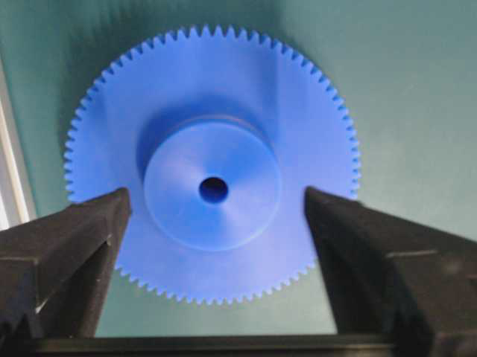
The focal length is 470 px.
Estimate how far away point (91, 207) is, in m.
0.14
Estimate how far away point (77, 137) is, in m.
0.20
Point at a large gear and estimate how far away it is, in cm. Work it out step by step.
Location: (212, 186)
Endpoints: (136, 47), (295, 278)
Apparent span = sqrt((295 - 136)^2 + (278 - 47)^2) = 280 px
True span: about 12.5 cm
Depth = focal length * true span / apparent span = 470 * 12.5 / 280 = 21.0 cm
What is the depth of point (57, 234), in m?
0.11
